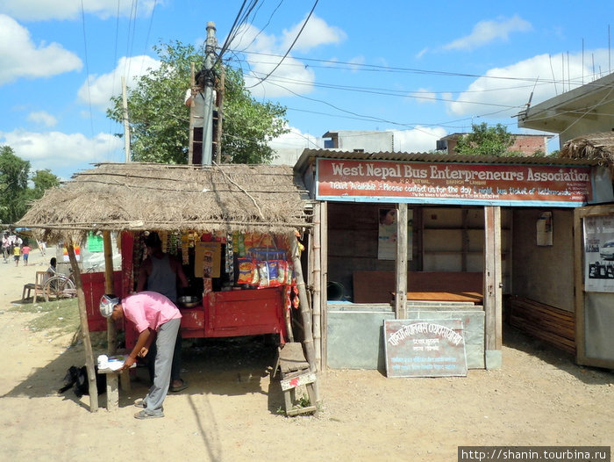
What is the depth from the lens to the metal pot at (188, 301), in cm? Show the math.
Edge pixels: (178, 302), (200, 302)
True size parallel to the image plane ≈ 31.4 cm
Size in the image = 200 − 178 = 22 px
Focal length ≈ 480 px
Depth = focal length × true size ÷ size in the image = 480 × 31.4 ÷ 22 = 685.1 cm
